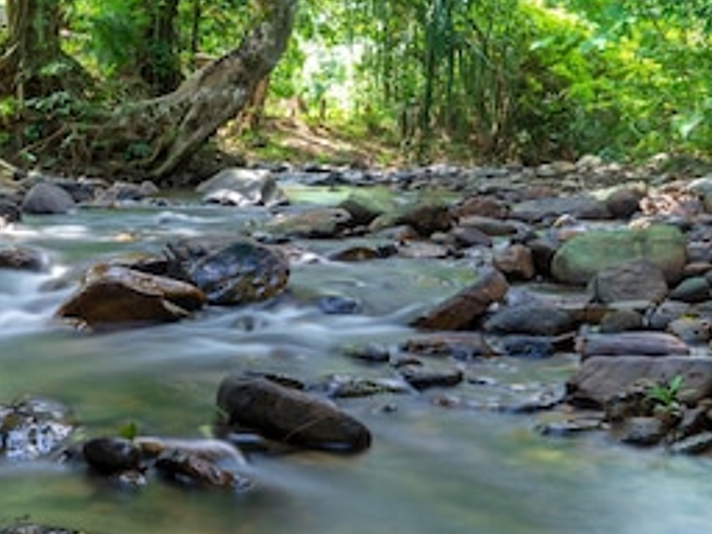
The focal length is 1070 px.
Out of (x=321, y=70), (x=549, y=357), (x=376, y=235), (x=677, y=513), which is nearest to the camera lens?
(x=677, y=513)

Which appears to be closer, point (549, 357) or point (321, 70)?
point (549, 357)

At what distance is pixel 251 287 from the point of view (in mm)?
6141

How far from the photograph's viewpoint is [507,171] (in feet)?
57.2

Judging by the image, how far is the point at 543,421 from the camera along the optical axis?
4.07 metres

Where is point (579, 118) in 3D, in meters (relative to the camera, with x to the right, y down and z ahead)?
(3.73, -2.52, 19.62)

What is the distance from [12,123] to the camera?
13.6 meters

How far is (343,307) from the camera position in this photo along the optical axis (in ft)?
19.9

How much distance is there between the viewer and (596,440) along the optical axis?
390cm

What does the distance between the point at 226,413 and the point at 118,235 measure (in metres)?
5.09

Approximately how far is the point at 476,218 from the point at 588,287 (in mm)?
2926

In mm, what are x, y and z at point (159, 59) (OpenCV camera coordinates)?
(-2839, -2997, 15418)

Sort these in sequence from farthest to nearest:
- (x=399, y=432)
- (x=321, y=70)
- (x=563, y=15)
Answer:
1. (x=321, y=70)
2. (x=563, y=15)
3. (x=399, y=432)

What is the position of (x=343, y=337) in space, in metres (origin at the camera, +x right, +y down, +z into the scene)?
(-0.07, 0.36, 5.43)

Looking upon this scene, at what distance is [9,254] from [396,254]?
2897 mm

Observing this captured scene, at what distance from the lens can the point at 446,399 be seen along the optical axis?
14.2 feet

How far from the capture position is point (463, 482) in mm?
3461

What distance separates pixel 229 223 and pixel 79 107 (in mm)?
4563

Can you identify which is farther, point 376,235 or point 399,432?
point 376,235

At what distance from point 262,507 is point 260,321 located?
268 cm

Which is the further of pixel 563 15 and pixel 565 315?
pixel 563 15

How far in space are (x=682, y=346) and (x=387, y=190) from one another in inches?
362

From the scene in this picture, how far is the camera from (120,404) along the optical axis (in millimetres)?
4017
